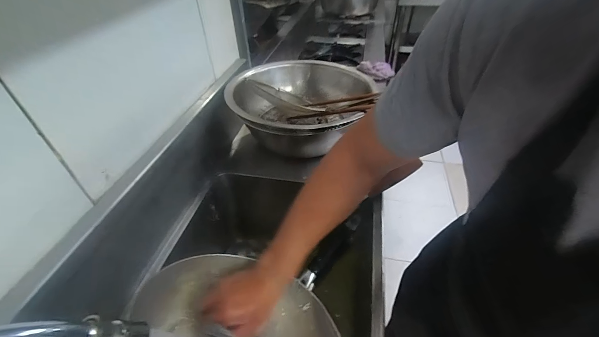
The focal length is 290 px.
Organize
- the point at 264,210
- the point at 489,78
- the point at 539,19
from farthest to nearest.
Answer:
1. the point at 264,210
2. the point at 489,78
3. the point at 539,19

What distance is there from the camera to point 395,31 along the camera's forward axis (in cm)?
212.5

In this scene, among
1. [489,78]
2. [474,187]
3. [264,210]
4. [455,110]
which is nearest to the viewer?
[489,78]

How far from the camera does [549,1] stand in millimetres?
180

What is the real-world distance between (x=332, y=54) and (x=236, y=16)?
80.7 cm

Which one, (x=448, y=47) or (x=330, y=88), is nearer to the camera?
(x=448, y=47)

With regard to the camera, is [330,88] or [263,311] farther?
[330,88]

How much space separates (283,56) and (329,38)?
1.065 feet

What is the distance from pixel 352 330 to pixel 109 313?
44.4cm

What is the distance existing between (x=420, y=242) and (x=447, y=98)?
4.392 ft

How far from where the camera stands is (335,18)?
71.48 inches

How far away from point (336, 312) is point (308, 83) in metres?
0.583

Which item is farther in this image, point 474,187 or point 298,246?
point 298,246

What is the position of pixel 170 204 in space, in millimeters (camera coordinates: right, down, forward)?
(-238, 66, 531)

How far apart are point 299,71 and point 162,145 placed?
0.448 metres

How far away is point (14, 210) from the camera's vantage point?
1.136 ft

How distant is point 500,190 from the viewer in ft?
0.819

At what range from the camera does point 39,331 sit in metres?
0.170

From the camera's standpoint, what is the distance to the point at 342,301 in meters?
0.639

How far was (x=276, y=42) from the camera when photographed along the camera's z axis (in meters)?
1.312

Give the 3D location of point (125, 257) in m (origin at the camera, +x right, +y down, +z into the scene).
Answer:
(-0.267, 0.138, 0.443)

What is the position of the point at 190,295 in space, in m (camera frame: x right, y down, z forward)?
(-0.169, 0.197, 0.445)

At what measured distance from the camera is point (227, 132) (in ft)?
2.461
